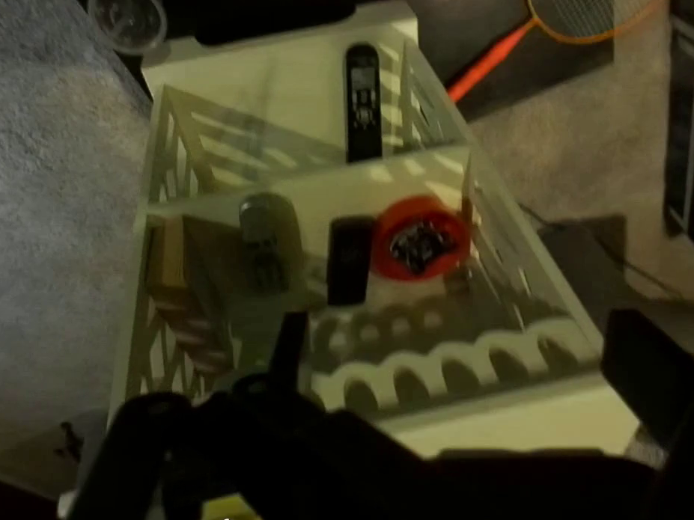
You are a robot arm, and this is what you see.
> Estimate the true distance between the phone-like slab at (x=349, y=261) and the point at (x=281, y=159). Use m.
Roughly 0.344 meters
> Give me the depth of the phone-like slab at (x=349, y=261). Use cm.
Roughly 68.4 centimeters
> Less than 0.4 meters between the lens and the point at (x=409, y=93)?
No
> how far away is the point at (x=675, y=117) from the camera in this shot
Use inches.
Roughly 58.5 inches
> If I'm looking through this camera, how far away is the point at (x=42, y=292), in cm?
Roughly 173.4 centimeters
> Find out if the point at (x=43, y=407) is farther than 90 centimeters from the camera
Yes
